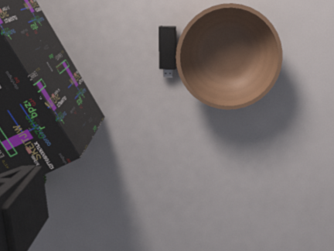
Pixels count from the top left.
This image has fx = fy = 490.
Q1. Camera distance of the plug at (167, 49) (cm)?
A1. That's 39.2cm.

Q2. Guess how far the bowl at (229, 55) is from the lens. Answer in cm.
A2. About 39.4cm from the camera.

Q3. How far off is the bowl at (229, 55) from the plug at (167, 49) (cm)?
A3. It's about 5.0cm.

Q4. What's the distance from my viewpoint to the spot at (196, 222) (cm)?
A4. I'd say 45.1cm.

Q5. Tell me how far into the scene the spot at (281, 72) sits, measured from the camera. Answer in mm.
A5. I'd say 399mm.

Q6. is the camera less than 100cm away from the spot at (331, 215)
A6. yes

